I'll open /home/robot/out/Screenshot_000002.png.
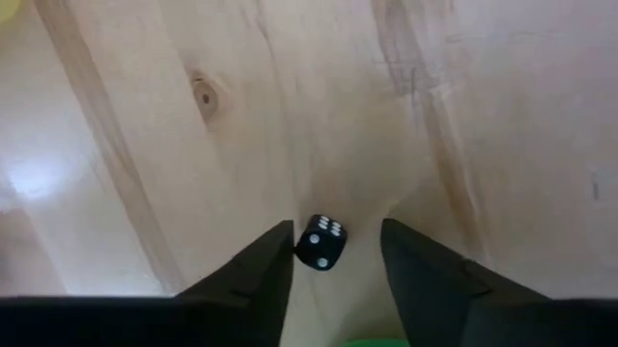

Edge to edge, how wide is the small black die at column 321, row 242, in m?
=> 0.013
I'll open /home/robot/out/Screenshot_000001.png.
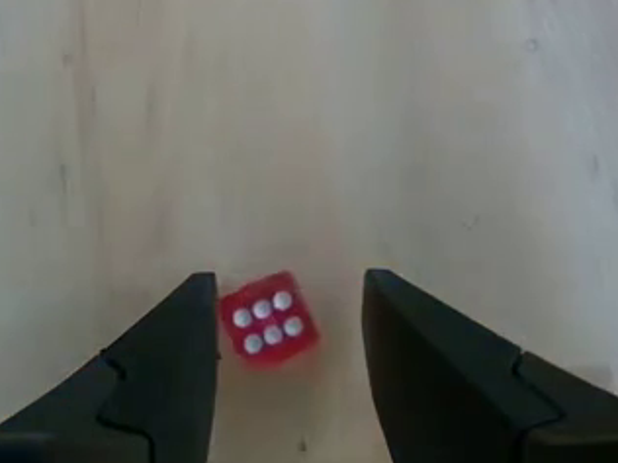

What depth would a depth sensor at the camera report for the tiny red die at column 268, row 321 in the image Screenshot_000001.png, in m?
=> 0.115
